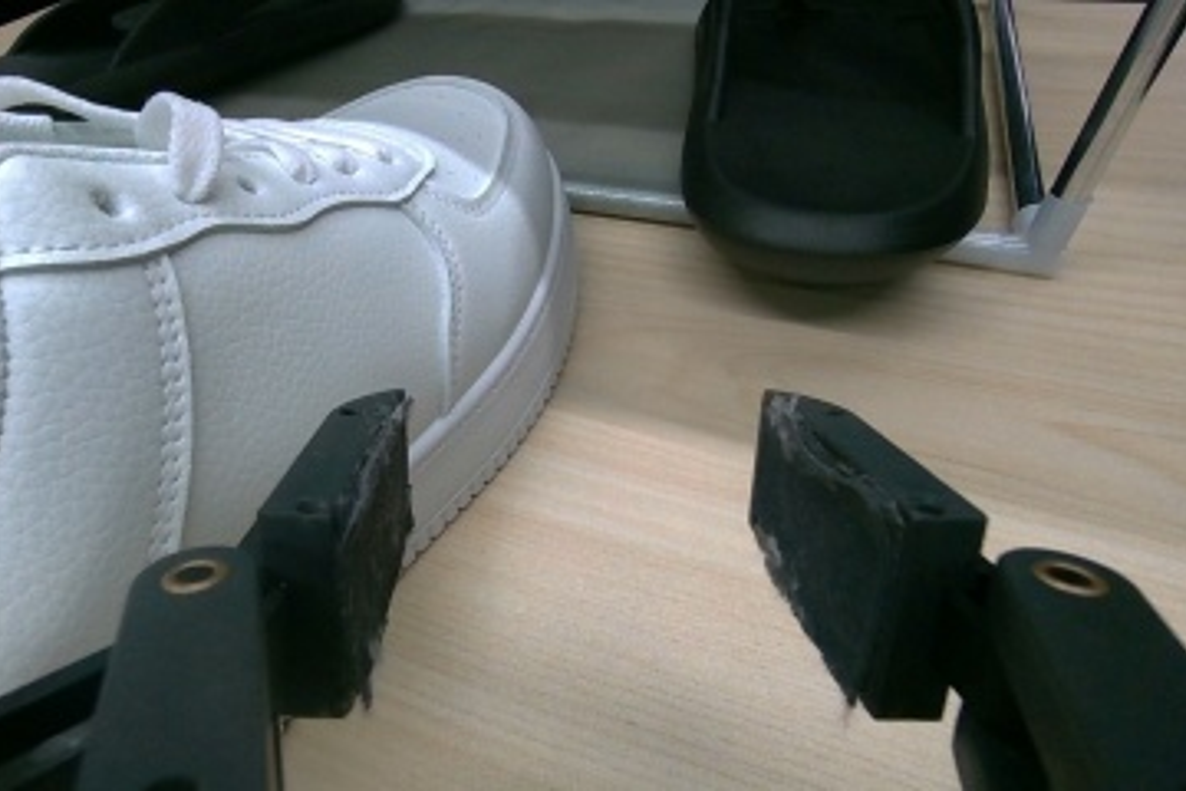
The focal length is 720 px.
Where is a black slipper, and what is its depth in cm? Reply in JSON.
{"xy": [831, 156], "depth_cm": 22.3}
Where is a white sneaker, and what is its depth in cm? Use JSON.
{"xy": [215, 271], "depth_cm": 11.2}
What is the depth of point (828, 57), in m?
0.293
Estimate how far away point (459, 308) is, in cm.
16.4
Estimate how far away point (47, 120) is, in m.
0.133
